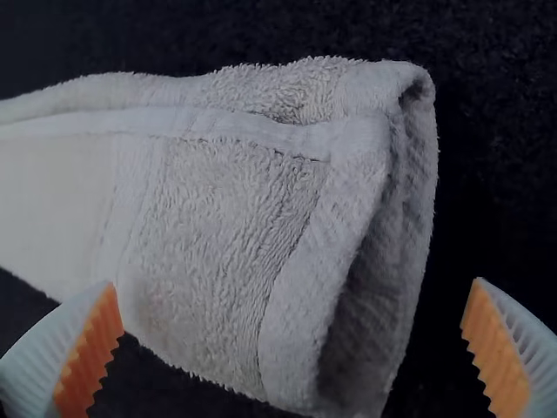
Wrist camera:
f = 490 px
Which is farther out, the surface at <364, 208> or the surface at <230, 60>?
the surface at <230, 60>
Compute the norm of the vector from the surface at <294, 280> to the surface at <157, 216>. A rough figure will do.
about 47 mm
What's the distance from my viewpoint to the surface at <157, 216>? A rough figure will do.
about 129 mm
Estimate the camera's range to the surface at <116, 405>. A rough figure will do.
about 197 mm
